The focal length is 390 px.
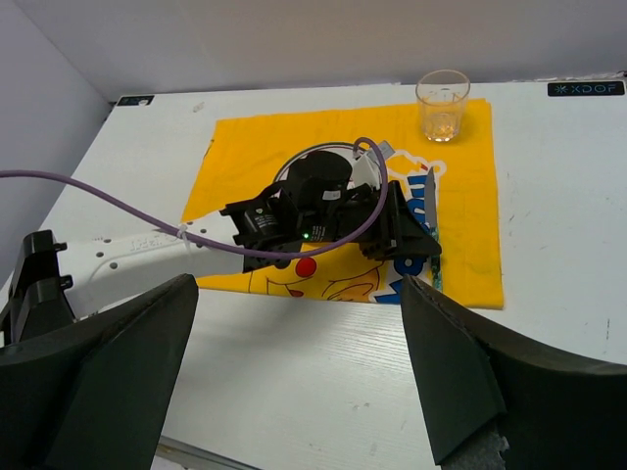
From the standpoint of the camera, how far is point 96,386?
0.266ft

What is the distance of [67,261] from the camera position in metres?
0.369

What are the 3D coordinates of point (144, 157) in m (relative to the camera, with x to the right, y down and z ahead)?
(-0.379, -0.187, 0.854)

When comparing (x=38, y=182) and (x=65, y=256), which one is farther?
(x=38, y=182)

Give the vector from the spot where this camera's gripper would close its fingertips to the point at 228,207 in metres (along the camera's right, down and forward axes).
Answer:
(-0.095, -0.057, 0.309)

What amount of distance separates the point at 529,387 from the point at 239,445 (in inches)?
20.97

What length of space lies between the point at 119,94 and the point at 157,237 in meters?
0.783

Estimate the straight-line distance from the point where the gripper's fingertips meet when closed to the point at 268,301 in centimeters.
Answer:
46.3

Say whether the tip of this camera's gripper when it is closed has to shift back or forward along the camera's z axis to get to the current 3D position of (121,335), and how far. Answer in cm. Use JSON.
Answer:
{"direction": "back", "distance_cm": 5.8}

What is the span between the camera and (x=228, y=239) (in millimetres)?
430

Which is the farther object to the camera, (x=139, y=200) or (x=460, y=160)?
(x=139, y=200)

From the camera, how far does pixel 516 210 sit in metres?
0.566

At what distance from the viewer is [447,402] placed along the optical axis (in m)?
0.099

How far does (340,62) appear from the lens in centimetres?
76.3

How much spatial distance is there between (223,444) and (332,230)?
32.6 centimetres

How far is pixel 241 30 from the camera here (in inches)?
29.58

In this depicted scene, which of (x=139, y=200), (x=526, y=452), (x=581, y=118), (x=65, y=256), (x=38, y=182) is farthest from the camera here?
(x=38, y=182)

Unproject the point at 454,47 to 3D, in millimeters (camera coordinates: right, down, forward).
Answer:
(251, -346, 681)

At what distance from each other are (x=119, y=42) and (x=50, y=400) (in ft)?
3.234

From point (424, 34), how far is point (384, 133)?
184 millimetres

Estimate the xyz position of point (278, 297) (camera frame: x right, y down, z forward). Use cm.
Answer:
(-5.5, 8.8, 59.9)

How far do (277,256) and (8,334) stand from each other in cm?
29.1

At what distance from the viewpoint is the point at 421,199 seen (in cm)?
61.4

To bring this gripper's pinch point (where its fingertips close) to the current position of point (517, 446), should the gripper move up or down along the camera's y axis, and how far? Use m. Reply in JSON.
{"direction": "down", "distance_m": 0.021}

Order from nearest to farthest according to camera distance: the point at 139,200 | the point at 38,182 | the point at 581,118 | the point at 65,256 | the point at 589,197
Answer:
the point at 65,256 → the point at 589,197 → the point at 581,118 → the point at 139,200 → the point at 38,182

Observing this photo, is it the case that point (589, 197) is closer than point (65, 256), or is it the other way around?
point (65, 256)

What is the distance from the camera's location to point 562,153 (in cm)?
59.1
